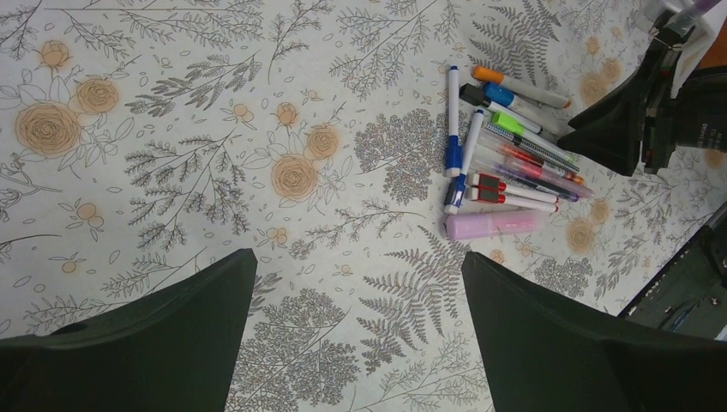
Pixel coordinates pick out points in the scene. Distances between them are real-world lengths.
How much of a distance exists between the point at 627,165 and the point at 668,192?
17.7cm

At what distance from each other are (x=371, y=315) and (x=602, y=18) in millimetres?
444

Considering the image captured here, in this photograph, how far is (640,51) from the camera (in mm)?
459

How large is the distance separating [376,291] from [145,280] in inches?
7.51

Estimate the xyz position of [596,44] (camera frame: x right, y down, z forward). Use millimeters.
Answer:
(277, -198, 436)

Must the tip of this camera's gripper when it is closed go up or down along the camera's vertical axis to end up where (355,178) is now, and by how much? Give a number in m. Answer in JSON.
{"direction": "up", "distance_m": 0.048}

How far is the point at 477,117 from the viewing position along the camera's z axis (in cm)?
37.2

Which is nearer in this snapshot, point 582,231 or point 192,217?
point 192,217

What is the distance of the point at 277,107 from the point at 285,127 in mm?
18

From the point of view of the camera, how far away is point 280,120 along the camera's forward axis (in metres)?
0.320

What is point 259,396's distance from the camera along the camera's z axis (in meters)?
0.305

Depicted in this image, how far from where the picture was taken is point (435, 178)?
1.192 feet

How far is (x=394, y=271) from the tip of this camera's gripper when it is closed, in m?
0.203

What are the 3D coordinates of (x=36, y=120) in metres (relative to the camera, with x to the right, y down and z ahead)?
(-0.240, -0.065, 0.266)

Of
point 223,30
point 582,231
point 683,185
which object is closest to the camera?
point 223,30

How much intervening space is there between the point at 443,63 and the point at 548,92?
128 mm

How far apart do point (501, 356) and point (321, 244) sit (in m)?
0.233

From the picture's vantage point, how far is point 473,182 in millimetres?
365

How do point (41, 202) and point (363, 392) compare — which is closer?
point (41, 202)

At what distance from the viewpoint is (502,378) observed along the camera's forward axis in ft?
0.352

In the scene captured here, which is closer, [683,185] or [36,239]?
[36,239]

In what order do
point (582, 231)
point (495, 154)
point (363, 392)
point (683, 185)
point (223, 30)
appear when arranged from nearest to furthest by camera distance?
1. point (223, 30)
2. point (363, 392)
3. point (495, 154)
4. point (582, 231)
5. point (683, 185)

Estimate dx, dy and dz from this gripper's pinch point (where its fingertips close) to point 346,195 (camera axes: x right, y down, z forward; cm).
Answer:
(-1.5, -3.2, 18.6)

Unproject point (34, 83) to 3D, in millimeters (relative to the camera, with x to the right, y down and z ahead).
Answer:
(-242, -92, 267)

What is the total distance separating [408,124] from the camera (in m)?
0.357

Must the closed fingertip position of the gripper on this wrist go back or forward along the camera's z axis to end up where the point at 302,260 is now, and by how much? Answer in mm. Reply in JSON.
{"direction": "forward", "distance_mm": 171}

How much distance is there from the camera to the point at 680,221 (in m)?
0.469
